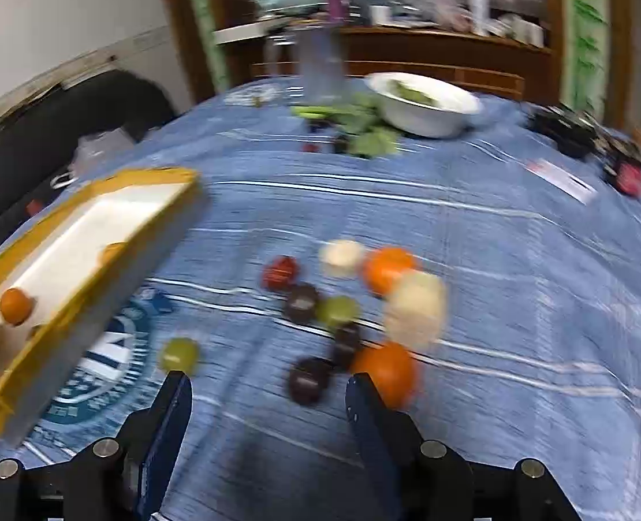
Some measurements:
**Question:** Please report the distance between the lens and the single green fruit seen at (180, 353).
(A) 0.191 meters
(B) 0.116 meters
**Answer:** (A)

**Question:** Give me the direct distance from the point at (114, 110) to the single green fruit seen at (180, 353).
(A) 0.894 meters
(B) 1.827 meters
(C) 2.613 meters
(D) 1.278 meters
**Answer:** (D)

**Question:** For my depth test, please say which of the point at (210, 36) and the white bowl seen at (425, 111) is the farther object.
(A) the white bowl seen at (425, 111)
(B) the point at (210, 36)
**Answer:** (B)

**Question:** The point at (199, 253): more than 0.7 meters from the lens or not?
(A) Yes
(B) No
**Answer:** (B)

